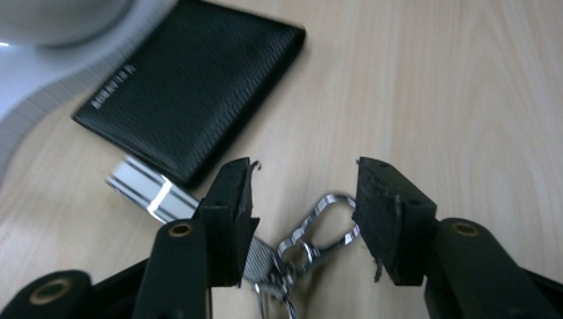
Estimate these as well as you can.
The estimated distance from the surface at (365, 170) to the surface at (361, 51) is 11.0 cm.
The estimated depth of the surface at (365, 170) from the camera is 9.2 cm.
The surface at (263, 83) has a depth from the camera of 15.1 cm.
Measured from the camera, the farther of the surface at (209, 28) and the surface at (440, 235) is the surface at (209, 28).
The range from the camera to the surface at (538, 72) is 15.2 cm.
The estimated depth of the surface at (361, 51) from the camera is 17.4 cm.
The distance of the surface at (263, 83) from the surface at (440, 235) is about 11.3 cm.
